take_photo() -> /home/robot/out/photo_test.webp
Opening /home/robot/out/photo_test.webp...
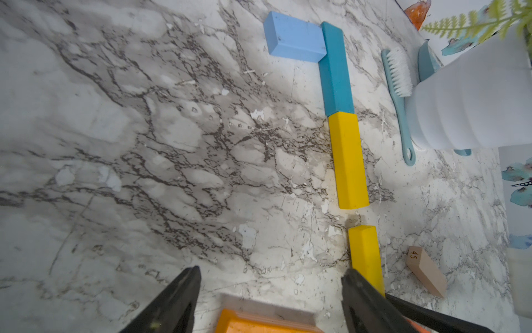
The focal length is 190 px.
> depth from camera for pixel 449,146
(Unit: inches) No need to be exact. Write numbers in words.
Ten inches.
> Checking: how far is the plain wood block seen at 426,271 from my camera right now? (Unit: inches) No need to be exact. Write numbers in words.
Nine inches.
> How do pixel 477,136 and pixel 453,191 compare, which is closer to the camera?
Pixel 477,136.
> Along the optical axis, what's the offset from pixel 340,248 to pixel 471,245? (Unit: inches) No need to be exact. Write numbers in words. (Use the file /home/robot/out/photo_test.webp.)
Seven inches.
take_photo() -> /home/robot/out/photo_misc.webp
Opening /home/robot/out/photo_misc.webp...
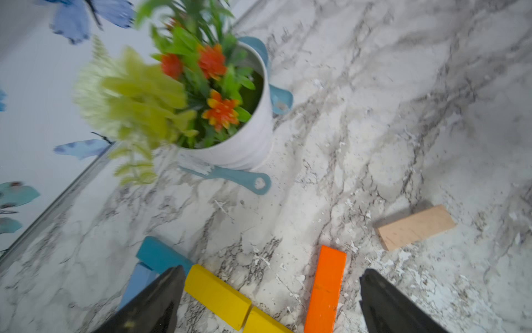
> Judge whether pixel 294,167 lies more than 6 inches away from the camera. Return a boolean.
True
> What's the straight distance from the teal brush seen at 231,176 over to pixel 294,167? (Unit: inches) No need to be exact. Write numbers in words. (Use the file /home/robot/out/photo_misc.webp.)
Four inches.
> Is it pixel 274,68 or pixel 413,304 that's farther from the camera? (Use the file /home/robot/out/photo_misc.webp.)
Pixel 274,68.
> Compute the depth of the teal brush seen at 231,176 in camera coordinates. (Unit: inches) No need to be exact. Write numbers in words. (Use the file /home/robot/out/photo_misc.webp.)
Eleven inches.
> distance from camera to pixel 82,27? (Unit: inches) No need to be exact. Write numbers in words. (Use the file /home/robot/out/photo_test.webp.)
Four inches.
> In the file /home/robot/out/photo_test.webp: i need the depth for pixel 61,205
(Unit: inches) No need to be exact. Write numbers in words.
Four inches.
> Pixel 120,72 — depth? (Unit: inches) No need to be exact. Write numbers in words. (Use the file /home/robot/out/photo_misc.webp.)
Five inches.
